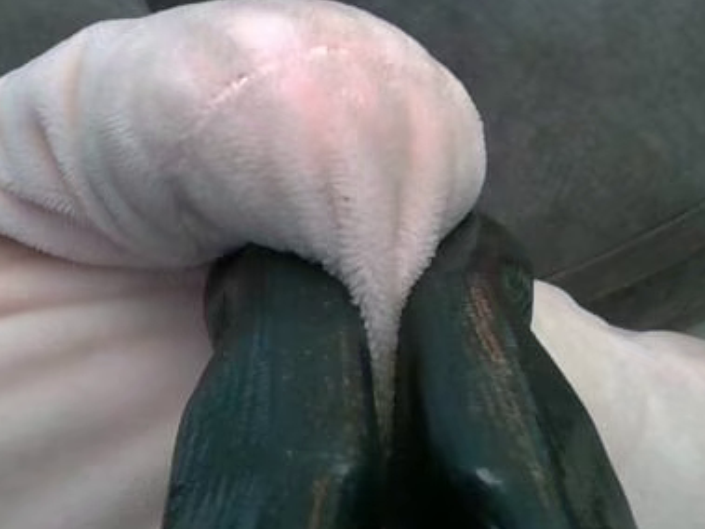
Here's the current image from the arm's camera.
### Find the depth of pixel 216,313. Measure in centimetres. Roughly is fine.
9 cm

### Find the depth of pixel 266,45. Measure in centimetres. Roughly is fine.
8 cm

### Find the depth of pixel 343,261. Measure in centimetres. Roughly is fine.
7 cm

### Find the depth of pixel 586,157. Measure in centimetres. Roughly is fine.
52 cm

